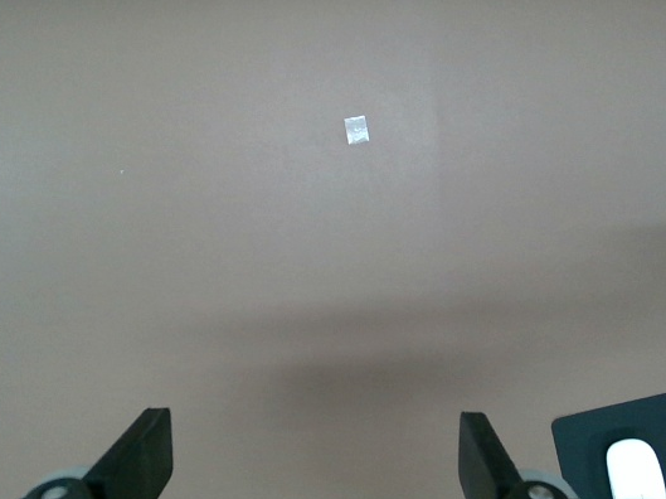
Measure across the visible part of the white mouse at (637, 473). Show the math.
Physical size ~ 5.6 cm
Edges: (610, 479), (659, 469)
Apparent size = sqrt((659 - 610)**2 + (479 - 469)**2) = 50 px
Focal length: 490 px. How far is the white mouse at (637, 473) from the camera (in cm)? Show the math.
Depth = focal length * physical size / apparent size = 490 * 5.6 / 50 = 54.9 cm
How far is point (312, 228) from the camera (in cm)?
56.6
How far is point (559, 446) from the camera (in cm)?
57.1
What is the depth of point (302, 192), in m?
0.564
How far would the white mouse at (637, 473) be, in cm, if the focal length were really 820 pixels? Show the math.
Depth = focal length * physical size / apparent size = 820 * 5.6 / 50 = 91.8 cm
